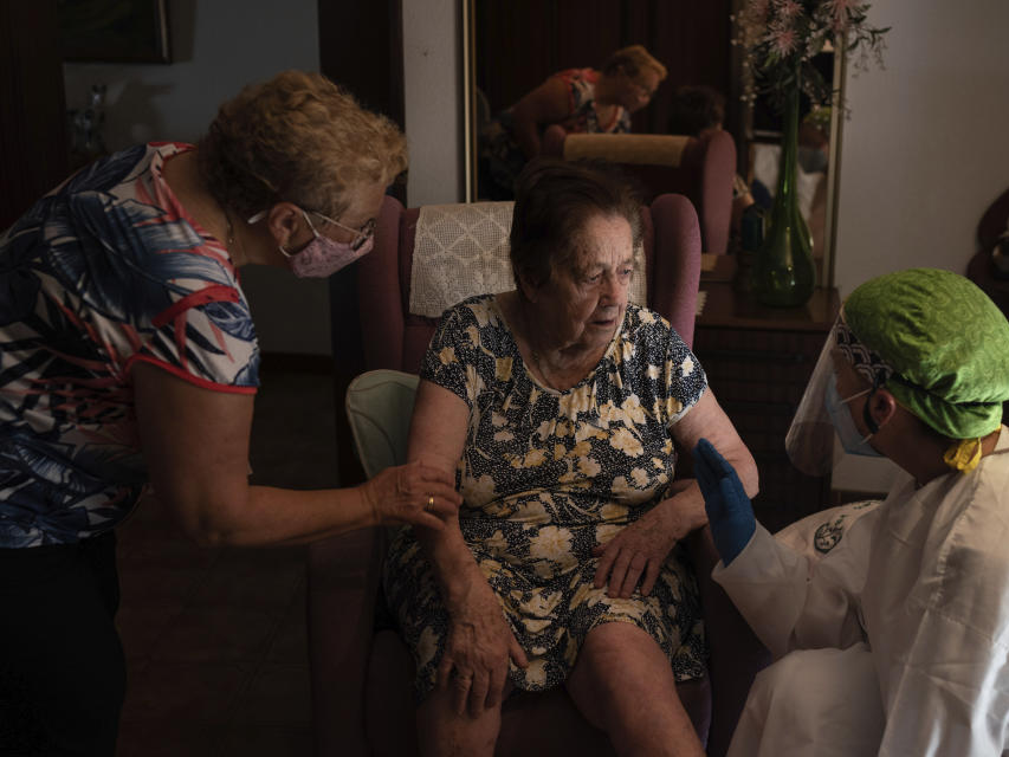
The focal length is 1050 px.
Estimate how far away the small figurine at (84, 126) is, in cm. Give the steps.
Endpoints: (91, 87), (90, 162)
Real span: about 32.5 cm
Apparent span = sqrt((91 - 90)^2 + (162 - 87)^2) = 75 px
Distance = focal length * real span / apparent span = 1050 * 32.5 / 75 = 455.0 cm
